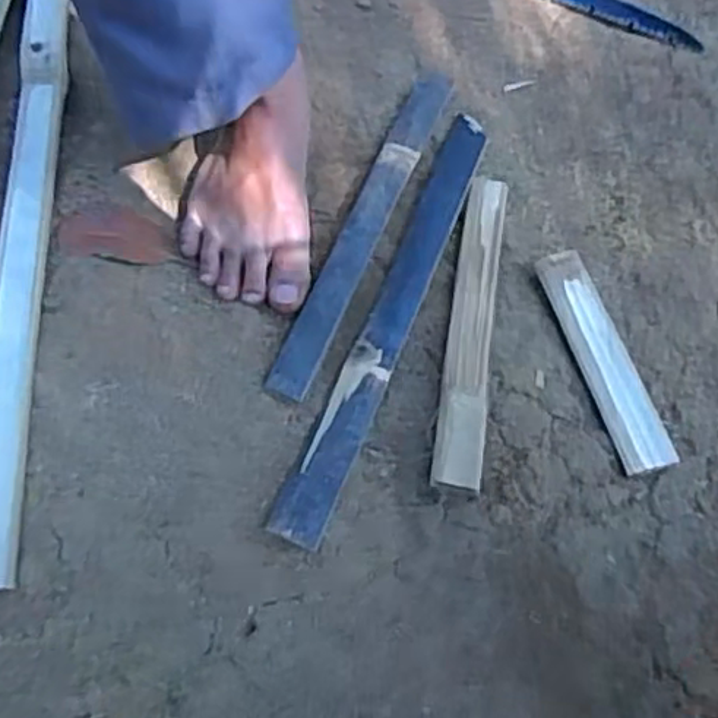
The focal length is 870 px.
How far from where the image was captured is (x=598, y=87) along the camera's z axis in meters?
0.821

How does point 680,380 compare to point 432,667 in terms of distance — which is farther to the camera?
point 680,380

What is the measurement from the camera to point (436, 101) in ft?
2.591

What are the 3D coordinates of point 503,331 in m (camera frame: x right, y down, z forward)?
(0.113, -0.022, 0.677)

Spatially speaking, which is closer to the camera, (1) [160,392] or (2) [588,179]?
(1) [160,392]

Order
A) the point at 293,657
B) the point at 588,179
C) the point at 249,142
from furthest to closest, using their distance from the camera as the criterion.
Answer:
the point at 588,179, the point at 249,142, the point at 293,657

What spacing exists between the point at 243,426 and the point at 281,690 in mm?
183

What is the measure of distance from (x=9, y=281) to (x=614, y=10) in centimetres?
62.7

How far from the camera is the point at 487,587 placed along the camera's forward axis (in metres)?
0.585

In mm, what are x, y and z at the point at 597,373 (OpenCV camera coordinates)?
(178, 11, 650)

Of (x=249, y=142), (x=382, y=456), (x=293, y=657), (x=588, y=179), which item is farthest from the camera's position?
(x=588, y=179)

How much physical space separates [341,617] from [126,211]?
0.376 meters

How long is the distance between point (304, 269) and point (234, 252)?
2.21 inches

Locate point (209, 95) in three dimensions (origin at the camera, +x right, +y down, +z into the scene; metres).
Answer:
(-0.106, -0.187, 0.625)

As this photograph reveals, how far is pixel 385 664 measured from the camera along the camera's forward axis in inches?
21.89

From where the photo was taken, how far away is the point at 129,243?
70.3 centimetres

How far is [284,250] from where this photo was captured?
2.237ft

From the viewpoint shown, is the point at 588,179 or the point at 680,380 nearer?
the point at 680,380

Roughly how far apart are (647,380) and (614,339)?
0.039 m

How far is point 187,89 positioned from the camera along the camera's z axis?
610 mm

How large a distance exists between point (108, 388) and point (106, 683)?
0.673 ft

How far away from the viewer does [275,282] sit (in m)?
0.678

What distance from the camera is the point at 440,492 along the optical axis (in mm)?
609
